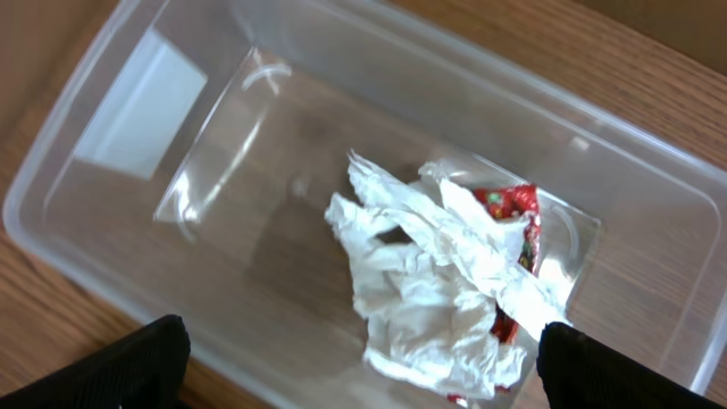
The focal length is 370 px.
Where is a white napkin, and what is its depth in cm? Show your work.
Position in the image: (433, 282)
Endpoints: (378, 369), (479, 203)
Span in pixels = sqrt((479 - 378)**2 + (369 - 203)**2) = 194 px
Real span ~ 11.7 cm
Depth = focal length * real span / span in pixels = 370 * 11.7 / 194 = 22.3 cm
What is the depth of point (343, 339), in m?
0.26
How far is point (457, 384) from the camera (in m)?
0.21
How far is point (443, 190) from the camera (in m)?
0.21
